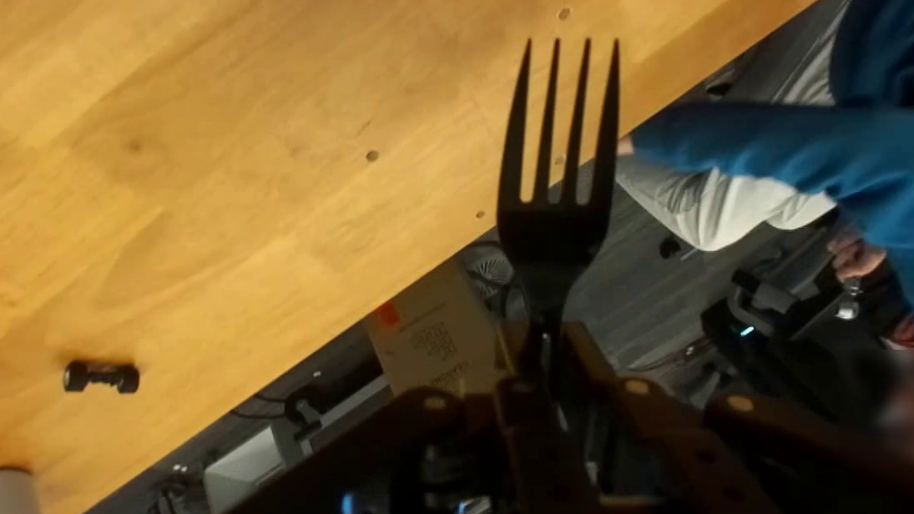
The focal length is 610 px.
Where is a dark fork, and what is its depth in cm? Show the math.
Location: (550, 232)
Opposite edges: (499, 198), (610, 208)
Apparent span = sqrt((610 - 499)^2 + (208 - 198)^2) = 111 px
Real span ≈ 2.9 cm
Distance = focal length * real span / apparent span = 610 * 2.9 / 111 = 15.9 cm
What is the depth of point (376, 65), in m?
0.375
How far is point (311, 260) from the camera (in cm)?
48.0
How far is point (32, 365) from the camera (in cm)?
43.6
